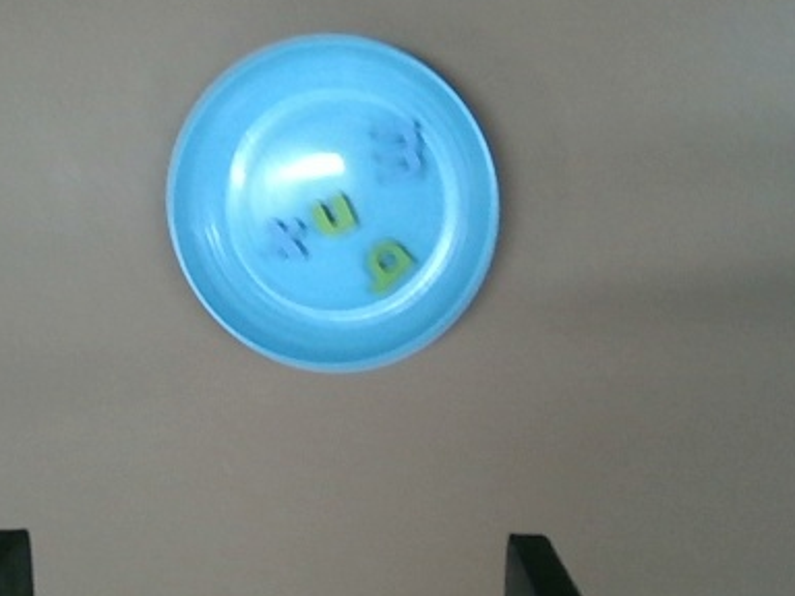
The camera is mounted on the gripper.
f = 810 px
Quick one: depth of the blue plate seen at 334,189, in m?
0.500 metres.

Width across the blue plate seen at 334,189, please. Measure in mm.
200 millimetres.

